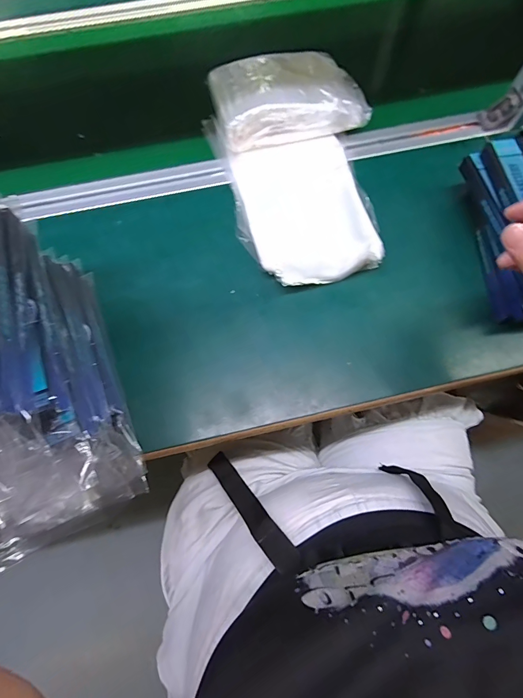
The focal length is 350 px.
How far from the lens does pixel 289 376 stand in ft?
1.149

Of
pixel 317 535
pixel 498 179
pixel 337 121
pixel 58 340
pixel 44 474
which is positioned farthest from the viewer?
pixel 337 121

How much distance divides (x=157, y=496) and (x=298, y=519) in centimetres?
54.8

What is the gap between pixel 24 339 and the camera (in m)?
0.246

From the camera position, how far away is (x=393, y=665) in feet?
0.535

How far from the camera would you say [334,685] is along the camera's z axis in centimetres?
15.2

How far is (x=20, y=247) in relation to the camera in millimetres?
276

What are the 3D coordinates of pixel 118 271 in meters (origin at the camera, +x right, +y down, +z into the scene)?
(-0.157, -0.085, 0.383)

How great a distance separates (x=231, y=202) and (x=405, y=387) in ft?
0.941

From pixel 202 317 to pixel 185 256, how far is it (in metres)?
0.081

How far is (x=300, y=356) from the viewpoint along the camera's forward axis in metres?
0.354

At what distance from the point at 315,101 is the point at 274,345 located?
282mm

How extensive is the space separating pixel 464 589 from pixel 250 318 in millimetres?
270

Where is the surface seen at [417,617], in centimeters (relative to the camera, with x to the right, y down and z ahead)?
(7.9, 13.7, 17.9)

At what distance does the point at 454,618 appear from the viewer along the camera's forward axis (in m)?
0.180

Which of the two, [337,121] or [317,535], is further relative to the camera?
[337,121]

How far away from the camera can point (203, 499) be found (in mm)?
432

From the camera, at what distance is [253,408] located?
13.54 inches

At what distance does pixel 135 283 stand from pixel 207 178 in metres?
0.163

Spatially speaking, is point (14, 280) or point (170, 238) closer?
point (14, 280)

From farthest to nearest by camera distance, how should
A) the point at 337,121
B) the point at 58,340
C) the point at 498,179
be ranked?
the point at 337,121, the point at 498,179, the point at 58,340

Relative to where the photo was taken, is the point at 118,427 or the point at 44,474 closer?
the point at 44,474

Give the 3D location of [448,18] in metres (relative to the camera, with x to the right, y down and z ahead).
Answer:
(0.313, -0.552, 0.585)
